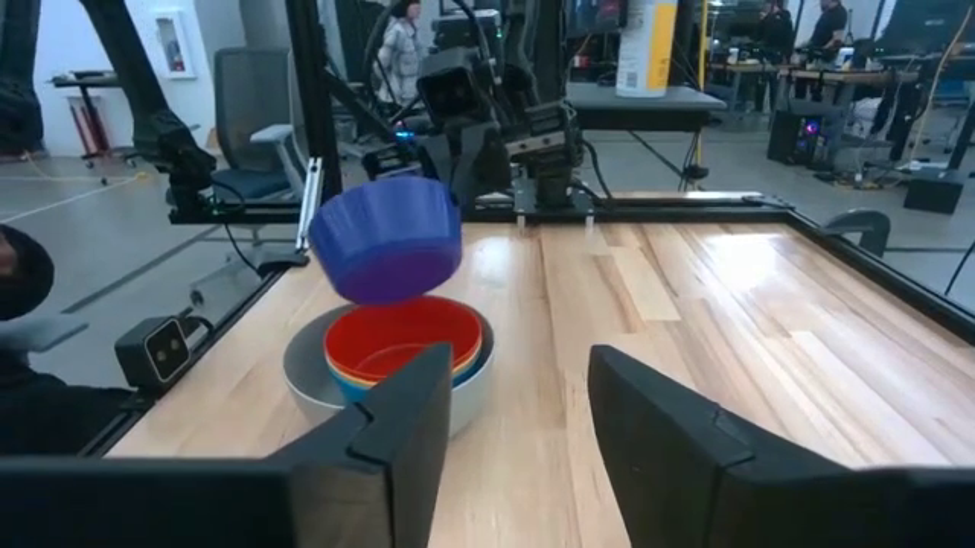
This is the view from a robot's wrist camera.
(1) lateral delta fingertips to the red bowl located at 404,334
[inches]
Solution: 3.0 inches to the left
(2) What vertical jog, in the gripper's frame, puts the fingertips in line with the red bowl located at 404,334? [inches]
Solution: 5.3 inches down
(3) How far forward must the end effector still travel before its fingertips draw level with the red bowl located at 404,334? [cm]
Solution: around 27.5 centimetres
